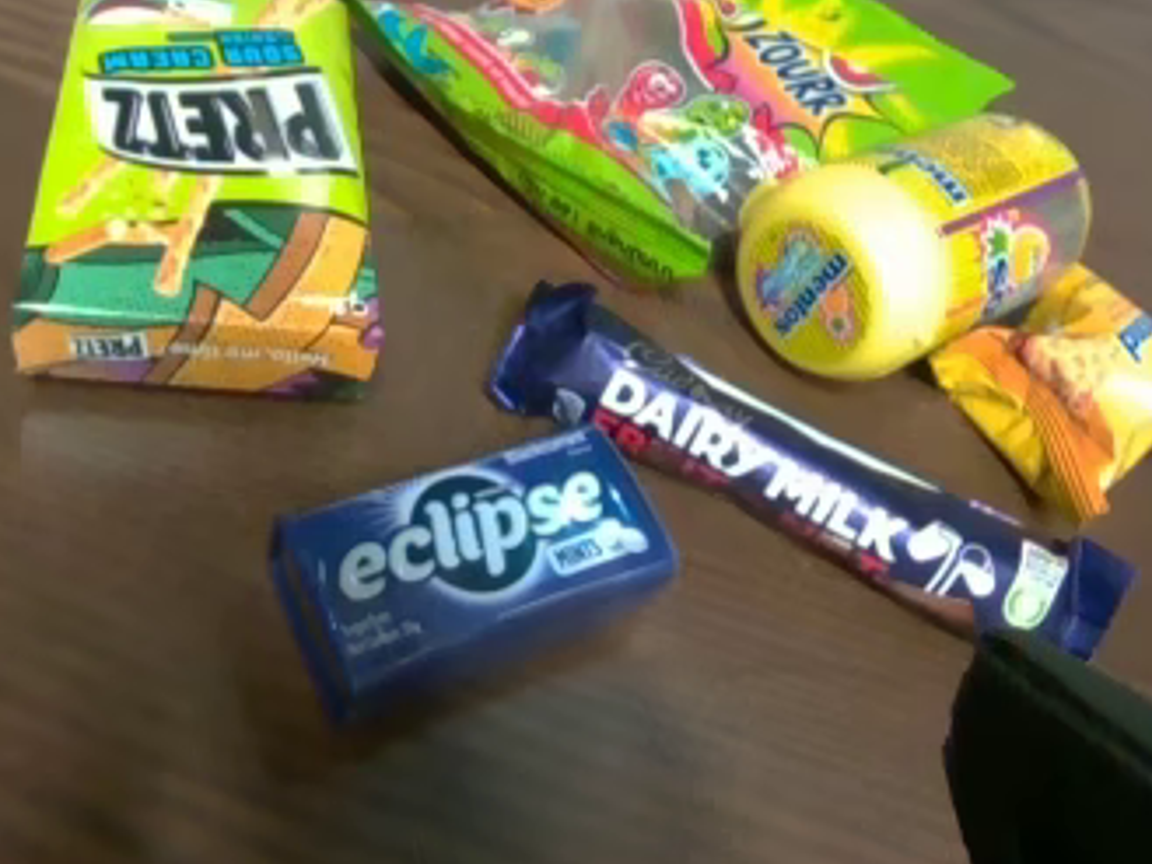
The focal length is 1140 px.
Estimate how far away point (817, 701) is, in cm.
24.5
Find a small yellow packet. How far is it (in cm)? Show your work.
Position in the image: (1087, 390)
Endpoints: (1034, 304), (1130, 463)
Apparent size = sqrt((1130 - 1034)**2 + (463 - 304)**2) = 186 px
Actual size ~ 4.7 cm
Depth = focal length * actual size / apparent size = 1140 * 4.7 / 186 = 28.8 cm
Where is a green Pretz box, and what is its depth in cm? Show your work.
Position in the image: (197, 271)
Endpoints: (46, 152), (360, 180)
Apparent size = sqrt((360 - 46)**2 + (180 - 152)**2) = 315 px
Actual size ~ 7.3 cm
Depth = focal length * actual size / apparent size = 1140 * 7.3 / 315 = 26.4 cm
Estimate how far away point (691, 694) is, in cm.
24.0
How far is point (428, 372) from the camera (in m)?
0.283
